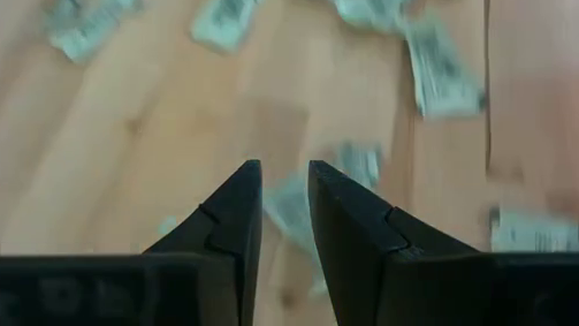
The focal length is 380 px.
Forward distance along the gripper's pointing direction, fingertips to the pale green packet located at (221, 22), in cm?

13.8 cm

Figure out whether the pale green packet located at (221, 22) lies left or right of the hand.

left

